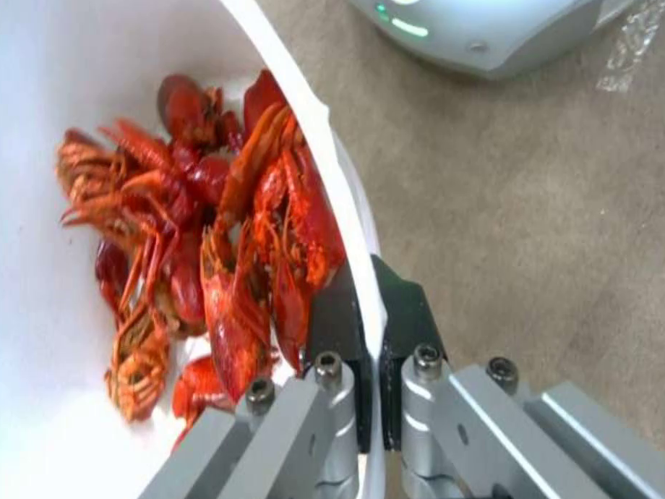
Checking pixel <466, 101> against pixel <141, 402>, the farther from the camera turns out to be pixel <466, 101>.
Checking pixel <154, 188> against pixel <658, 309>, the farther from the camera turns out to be pixel <658, 309>.
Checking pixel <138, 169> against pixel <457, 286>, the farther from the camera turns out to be pixel <457, 286>.
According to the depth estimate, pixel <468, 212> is twenty-eight inches from the camera.
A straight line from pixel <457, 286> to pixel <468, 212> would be four inches long.
